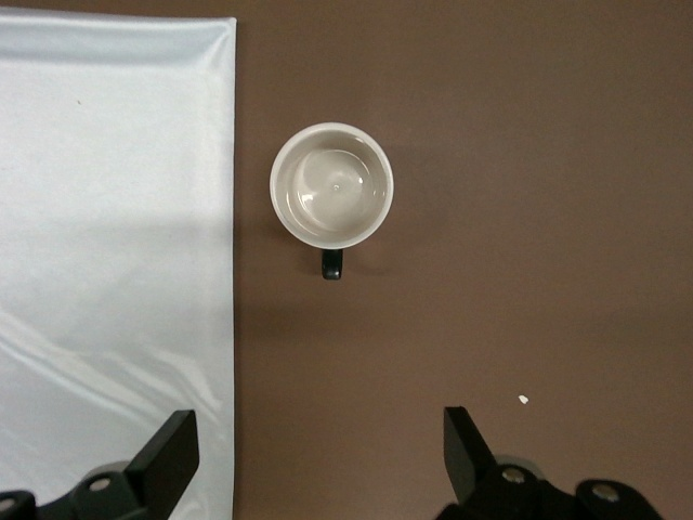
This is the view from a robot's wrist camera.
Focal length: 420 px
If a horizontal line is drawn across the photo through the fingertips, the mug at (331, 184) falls above it.
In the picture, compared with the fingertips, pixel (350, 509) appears lower.
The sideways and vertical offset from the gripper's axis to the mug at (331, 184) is 0.003 meters left and 0.104 meters up.
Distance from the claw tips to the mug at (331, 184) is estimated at 0.252 meters.
